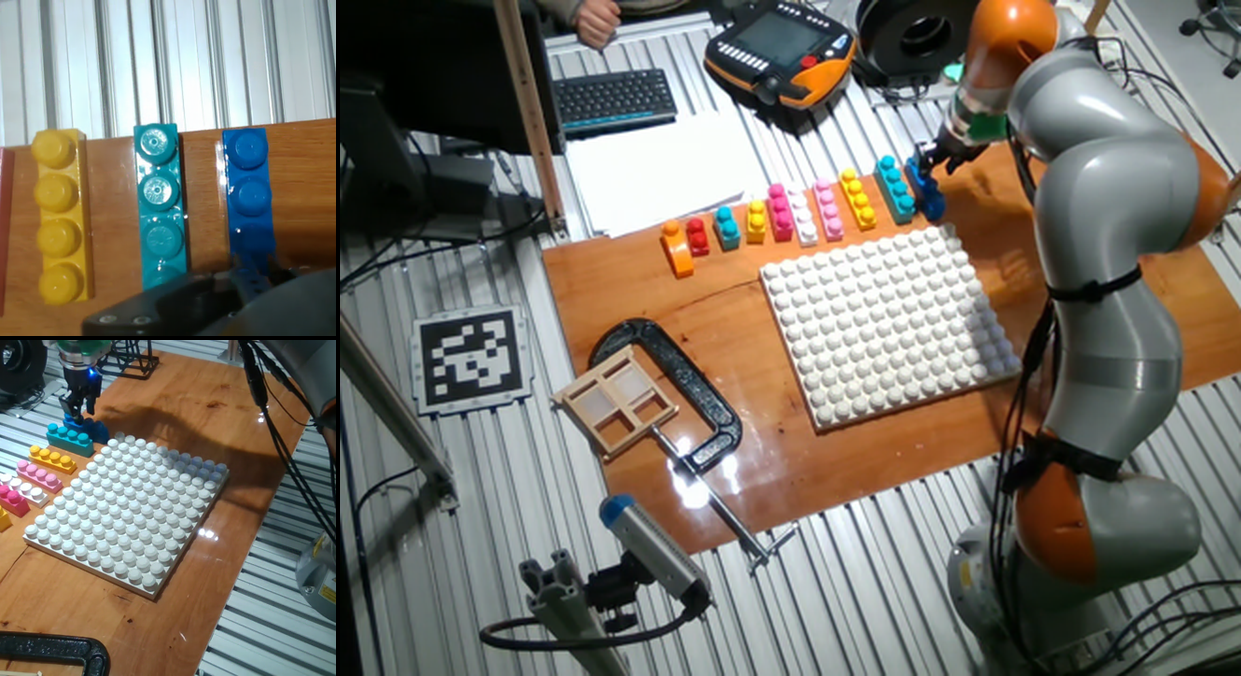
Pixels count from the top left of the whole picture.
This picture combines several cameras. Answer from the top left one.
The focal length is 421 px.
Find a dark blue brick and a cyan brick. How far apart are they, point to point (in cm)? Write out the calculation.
Dark blue brick: pixel (247, 202), depth ≈ 27.8 cm
Cyan brick: pixel (160, 205), depth ≈ 27.6 cm
Offset in the image plane ≈ 5.7 cm
Depth offset = 27.8 - 27.6 = 0.2 cm
Distance = sqrt(offset in the image plane^2 + depth offset^2) = sqrt(5.7^2 + 0.2^2) = 5.7 cm
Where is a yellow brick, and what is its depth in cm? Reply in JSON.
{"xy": [58, 219], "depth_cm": 29.6}
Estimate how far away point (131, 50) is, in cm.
34.3
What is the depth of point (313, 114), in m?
0.340
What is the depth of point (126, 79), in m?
0.341
